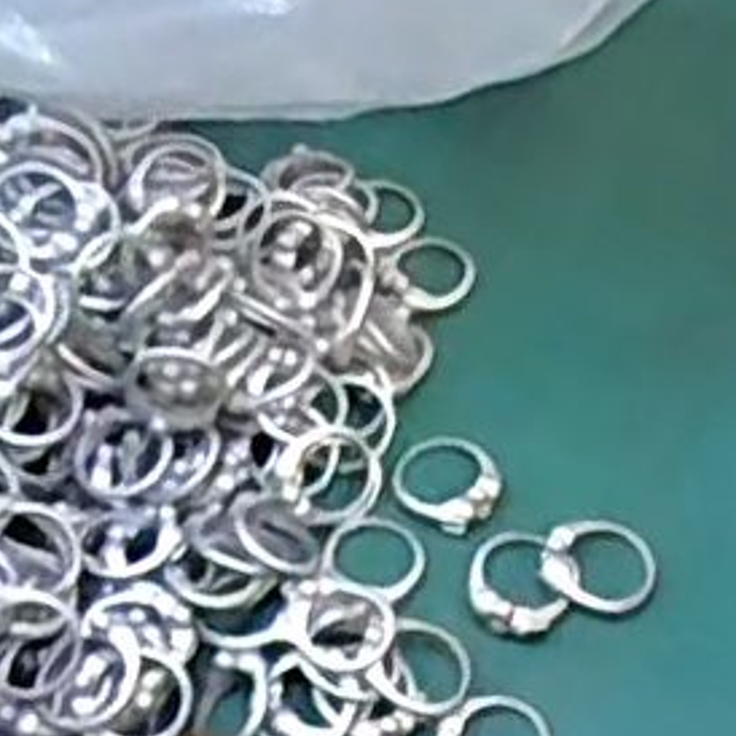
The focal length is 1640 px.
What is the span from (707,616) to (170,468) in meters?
0.114

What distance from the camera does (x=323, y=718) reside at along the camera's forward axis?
31.6 centimetres

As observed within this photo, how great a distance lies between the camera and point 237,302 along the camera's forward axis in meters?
0.361

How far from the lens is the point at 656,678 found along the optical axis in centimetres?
32.2

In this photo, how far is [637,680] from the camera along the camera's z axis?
0.322 metres

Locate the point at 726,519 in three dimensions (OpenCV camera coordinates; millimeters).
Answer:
(75, 32, 340)

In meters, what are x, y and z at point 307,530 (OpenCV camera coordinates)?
(-0.013, 0.034, 0.345)

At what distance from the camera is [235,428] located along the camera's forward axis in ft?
1.138

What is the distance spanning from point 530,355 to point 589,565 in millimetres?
56

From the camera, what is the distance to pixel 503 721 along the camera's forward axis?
0.318 meters

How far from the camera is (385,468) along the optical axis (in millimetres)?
350

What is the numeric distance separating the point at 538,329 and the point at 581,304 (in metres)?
0.013

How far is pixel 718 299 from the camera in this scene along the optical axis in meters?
0.374

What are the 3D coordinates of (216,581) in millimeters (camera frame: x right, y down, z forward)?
(-31, 43, 331)

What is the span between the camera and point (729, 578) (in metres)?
0.334

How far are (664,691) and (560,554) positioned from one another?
3.5 cm

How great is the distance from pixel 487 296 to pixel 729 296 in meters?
0.055

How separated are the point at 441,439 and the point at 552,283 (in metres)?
0.051
